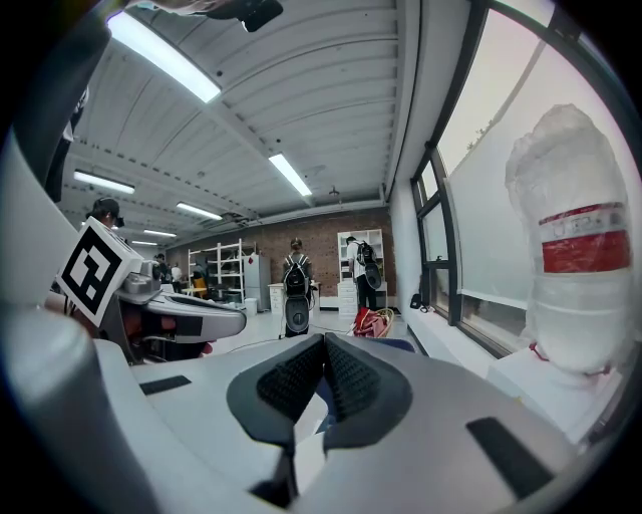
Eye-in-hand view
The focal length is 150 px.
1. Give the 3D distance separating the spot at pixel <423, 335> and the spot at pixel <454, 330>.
0.43 metres.
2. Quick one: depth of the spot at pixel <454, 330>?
1.23 metres.
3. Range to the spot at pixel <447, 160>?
1.30 metres.
